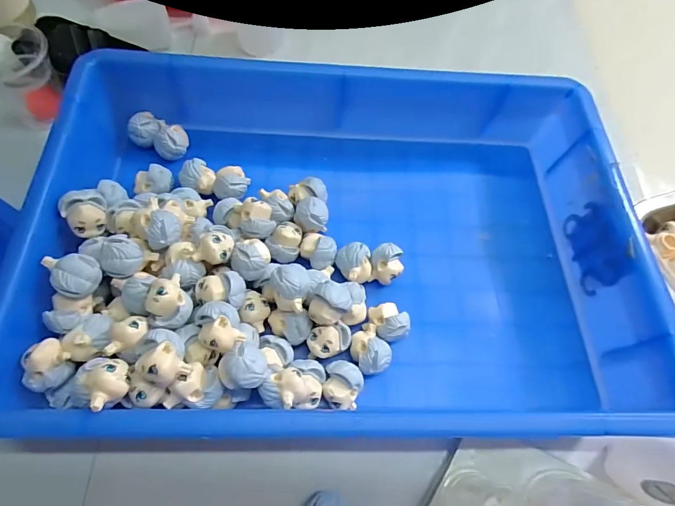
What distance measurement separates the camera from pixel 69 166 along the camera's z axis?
0.246 meters

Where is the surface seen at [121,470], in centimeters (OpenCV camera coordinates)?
(-12.5, 12.6, 22.1)

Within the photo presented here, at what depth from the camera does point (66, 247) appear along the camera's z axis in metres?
0.230

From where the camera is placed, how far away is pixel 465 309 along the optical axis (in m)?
0.276

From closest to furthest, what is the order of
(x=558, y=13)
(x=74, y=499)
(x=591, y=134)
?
1. (x=74, y=499)
2. (x=591, y=134)
3. (x=558, y=13)

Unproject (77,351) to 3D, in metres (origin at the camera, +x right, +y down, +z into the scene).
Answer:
(-0.137, 0.052, 0.201)

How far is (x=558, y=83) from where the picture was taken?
11.79 inches

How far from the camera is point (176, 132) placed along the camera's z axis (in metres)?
0.294

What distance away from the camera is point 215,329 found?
0.682 feet

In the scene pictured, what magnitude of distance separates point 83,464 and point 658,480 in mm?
317

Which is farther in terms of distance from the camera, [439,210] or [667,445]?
[439,210]

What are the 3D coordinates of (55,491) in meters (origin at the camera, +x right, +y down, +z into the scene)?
(-0.153, 0.130, 0.208)

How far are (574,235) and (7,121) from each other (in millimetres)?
452

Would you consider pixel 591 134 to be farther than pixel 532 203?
No

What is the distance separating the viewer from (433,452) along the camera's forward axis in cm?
24.0

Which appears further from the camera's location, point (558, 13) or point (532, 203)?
point (558, 13)

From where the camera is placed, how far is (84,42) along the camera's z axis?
0.312m

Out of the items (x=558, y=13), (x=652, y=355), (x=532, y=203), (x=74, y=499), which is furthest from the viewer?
(x=558, y=13)

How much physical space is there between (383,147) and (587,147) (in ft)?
0.483

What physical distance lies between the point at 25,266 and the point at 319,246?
0.547 ft

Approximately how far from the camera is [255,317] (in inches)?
9.33

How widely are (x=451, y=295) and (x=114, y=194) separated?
0.784 ft

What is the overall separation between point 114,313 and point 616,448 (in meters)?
0.308
